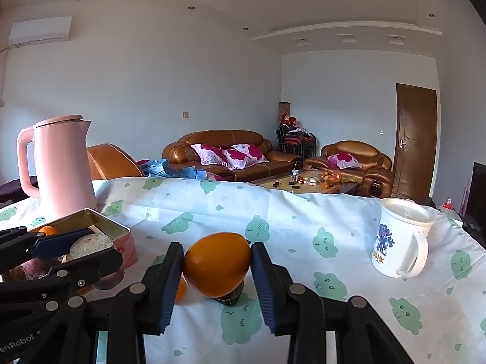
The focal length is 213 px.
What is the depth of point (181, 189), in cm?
45.0
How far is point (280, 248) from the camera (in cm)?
31.9
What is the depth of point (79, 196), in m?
0.382
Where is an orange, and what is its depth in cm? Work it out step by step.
Location: (216, 263)
Edge pixels: (184, 255), (246, 273)
Span in pixels = √((246 − 184)² + (273 − 255)²) = 65 px
Real span ≈ 3.5 cm
Distance from the camera = focal length × real span ÷ span in pixels = 213 × 3.5 ÷ 65 = 11.5 cm
